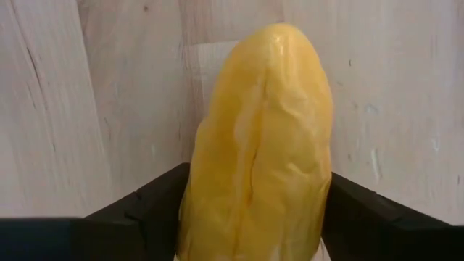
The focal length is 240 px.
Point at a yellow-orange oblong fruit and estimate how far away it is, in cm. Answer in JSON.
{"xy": [255, 145], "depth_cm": 6.9}
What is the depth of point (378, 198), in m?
0.072
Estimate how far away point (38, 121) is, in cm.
11.6
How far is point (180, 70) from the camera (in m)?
0.111
